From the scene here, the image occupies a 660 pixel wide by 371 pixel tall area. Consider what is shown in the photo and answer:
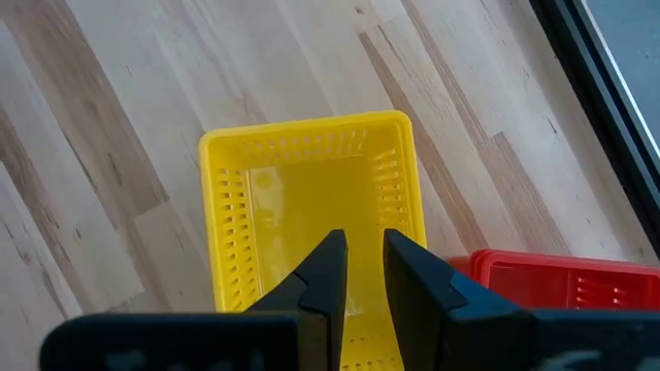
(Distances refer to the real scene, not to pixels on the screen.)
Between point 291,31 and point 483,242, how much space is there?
0.214m

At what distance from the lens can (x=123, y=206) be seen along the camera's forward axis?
0.232 meters

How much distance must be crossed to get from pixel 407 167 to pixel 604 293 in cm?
17.4

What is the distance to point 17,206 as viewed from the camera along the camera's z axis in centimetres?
22.5

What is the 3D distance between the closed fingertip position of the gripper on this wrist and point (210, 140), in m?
0.104

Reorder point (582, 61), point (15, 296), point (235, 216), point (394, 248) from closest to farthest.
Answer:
point (394, 248) → point (235, 216) → point (15, 296) → point (582, 61)

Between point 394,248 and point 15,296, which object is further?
point 15,296

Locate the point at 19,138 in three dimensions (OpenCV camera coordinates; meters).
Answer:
(-0.215, -0.033, 0.226)

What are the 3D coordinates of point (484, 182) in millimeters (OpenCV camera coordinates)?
(114, -3, 258)

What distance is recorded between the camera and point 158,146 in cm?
23.5

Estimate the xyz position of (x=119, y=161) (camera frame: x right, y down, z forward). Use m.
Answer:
(-0.151, -0.018, 0.232)

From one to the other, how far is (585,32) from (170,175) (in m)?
0.327

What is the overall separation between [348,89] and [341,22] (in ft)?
0.165

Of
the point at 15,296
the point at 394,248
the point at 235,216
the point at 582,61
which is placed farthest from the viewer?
the point at 582,61

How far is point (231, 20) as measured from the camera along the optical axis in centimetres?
24.0

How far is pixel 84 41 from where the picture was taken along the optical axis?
230mm

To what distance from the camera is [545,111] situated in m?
0.263

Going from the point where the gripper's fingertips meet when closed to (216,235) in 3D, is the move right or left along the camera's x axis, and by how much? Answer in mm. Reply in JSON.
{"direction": "left", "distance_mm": 71}

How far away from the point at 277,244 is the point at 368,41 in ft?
0.539

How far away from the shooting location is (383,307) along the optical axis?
9.78 inches

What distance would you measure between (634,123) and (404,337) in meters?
0.286

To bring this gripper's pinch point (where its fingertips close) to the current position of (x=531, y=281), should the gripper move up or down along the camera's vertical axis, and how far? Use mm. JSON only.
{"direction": "down", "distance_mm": 52}

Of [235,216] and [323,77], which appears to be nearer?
[235,216]

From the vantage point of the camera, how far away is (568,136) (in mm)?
265

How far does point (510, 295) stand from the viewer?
0.250 m

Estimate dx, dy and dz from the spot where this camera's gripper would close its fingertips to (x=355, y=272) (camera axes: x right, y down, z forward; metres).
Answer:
(0.004, 0.044, 0.138)

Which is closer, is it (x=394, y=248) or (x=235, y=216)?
(x=394, y=248)
